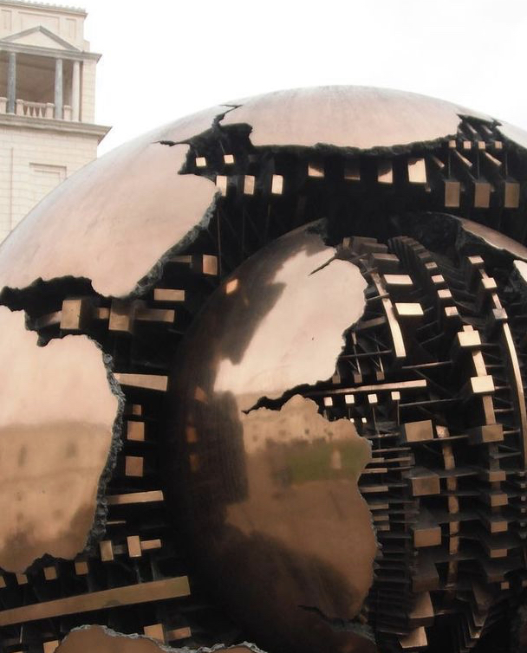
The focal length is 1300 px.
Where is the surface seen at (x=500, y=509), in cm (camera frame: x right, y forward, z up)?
(76, 415, -59)

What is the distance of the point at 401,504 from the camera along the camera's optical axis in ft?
13.4

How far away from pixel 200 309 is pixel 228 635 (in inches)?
43.6

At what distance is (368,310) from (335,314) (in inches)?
5.6

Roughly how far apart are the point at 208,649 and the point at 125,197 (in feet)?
5.18

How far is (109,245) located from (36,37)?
37.0m

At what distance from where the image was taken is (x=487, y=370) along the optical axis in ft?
13.9

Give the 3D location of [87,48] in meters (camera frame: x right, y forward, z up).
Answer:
(-5.33, 40.82, 8.49)

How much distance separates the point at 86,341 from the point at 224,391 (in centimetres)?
49

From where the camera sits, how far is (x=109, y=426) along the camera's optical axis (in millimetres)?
4150

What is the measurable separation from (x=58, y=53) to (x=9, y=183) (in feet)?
16.2

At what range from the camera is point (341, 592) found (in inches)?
160

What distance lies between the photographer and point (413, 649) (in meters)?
4.21

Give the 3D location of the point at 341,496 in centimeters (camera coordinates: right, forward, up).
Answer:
(24, 400, -53)

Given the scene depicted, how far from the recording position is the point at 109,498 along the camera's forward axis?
420 centimetres

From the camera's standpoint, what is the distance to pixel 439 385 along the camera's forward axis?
426 centimetres

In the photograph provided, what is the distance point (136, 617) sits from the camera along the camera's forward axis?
421 centimetres

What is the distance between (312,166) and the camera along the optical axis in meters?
4.55
